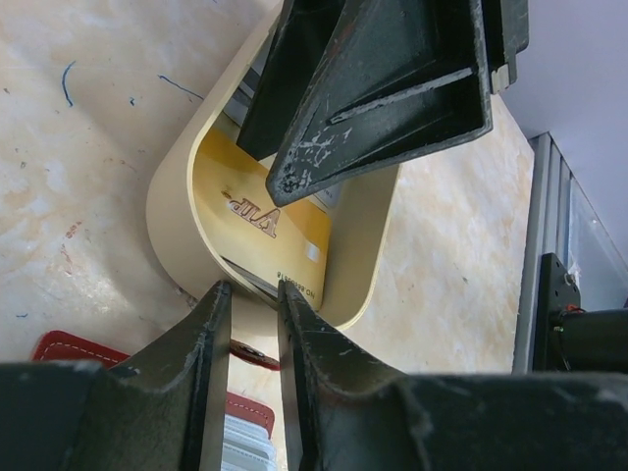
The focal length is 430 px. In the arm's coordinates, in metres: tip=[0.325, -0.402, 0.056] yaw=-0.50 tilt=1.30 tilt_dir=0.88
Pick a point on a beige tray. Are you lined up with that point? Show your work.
Beige tray: at (192, 262)
Spot straight below the gripper: (253, 290)
Offset right in the image ≈ -0.019 m
Offset up in the image ≈ 0.010 m
Image right, in the arm's axes = (cos(yaw), sin(yaw)) = (cos(-0.50), sin(-0.50)) = (0.878, -0.479)
Image up, in the arm's axes = (-sin(yaw), cos(yaw)) = (0.479, 0.878)
Move = offset right · image right + offset up · image up = -0.019 · (0.878, -0.479) + 0.010 · (0.479, 0.878) = (-0.012, 0.018) m
Target = tip + move = (0.325, -0.402) + (-0.012, 0.018) = (0.313, -0.384) m
Distance to move = √((-0.012)² + 0.018²) = 0.022 m
Lined up (within 0.02 m)? 0.022 ≥ 0.02, so no
